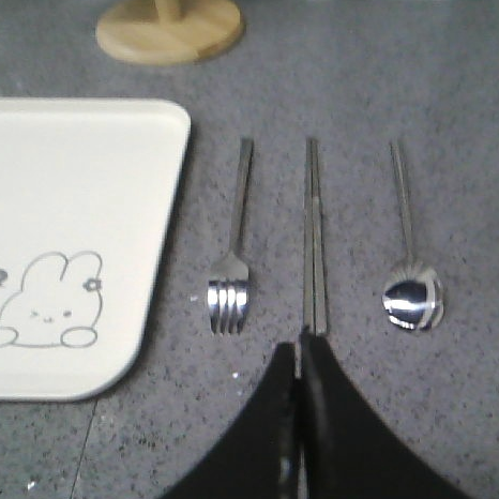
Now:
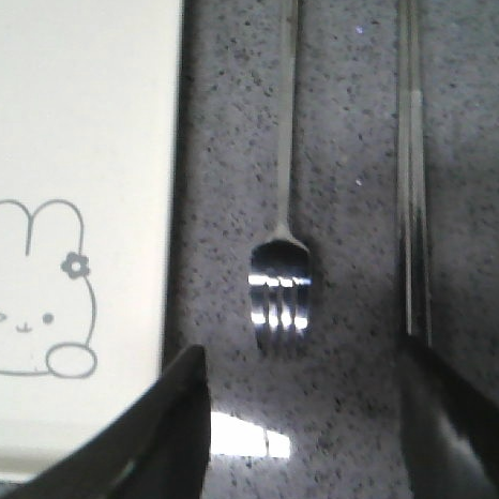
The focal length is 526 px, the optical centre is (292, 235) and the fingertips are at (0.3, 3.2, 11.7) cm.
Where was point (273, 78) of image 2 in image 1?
[232, 195]
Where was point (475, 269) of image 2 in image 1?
[354, 281]
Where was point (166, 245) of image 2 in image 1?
[154, 272]
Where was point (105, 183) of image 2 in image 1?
[120, 242]
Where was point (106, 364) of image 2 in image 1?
[103, 338]
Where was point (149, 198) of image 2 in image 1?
[147, 250]
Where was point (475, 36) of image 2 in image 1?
[350, 177]
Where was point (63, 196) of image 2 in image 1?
[91, 249]
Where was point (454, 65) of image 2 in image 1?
[339, 189]
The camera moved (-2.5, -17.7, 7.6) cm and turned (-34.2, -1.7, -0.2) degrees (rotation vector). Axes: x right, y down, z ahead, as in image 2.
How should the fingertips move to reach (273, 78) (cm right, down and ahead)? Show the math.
Same point in image 1: (232, 195)
Lens distortion: small
Corrected for the turn = (232, 195) rotated by (34.2, 1.7, 0.2) degrees = (235, -184)
Parallax in y = -184 - 78 = -262 px
Pixels from centre = -184 - 235 = -419 px
Depth = (focal length · move down - pixels from centre · move ahead) / parallax = (526 · (-17.7) - (-419) · 7.6) / (-262) = (-9310.2 - (-3184.4)) / (-262) = -6125.8 / (-262) = 23.4 cm
Right of the camera = (x - centre x) · depth / focal length = (273 - 292) · 23.4 / 526 = -0.8 cm
Down from the camera = (y - centre y) · depth / focal length = (78 - 235) · 23.4 / 526 = -7.0 cm
From the fingertips = (right, down, depth) - fingertips = (-0.8, -7.0, 23.4) - (0.3, 3.2, 11.7) = (-1.1, -10.2, 11.7) cm
Between the fingers? no
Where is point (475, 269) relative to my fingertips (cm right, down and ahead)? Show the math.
Same point in image 1: (354, 281)
Lens distortion: small
Corrected for the turn = (354, 281) rotated by (34.2, 1.7, 0.2) degrees = (381, -59)
Parallax in y = -59 - 269 = -328 px
Pixels from centre = -59 - 235 = -294 px
Depth = (focal length · move down - pixels from centre · move ahead) / parallax = (526 · (-17.7) - (-294) · 7.6) / (-328) = (-9310.2 - (-2234.4)) / (-328) = -7075.8 / (-328) = 21.6 cm
Right of the camera = (x - centre x) · depth / focal length = (475 - 292) · 21.6 / 526 = 7.5 cm
Down from the camera = (y - centre y) · depth / focal length = (269 - 235) · 21.6 / 526 = 1.4 cm
From the fingertips = (right, down, depth) - fingertips = (7.5, 1.4, 21.6) - (0.3, 3.2, 11.7) = (7.2, -1.8, 9.9) cm
Between the fingers? no
